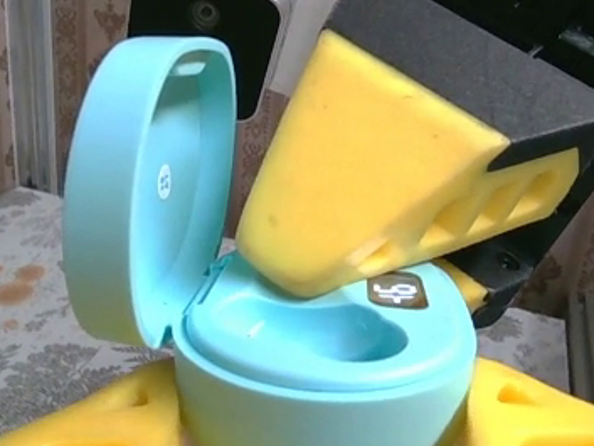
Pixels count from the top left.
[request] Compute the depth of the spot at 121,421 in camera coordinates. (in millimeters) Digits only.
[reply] 76
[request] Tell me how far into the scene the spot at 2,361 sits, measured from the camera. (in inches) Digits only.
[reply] 22.6
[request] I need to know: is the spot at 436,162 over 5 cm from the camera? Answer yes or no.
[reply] yes
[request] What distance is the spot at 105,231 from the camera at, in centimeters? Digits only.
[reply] 7.1
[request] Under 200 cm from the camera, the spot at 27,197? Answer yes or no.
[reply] yes
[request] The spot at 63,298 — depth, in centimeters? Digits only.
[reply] 66.4
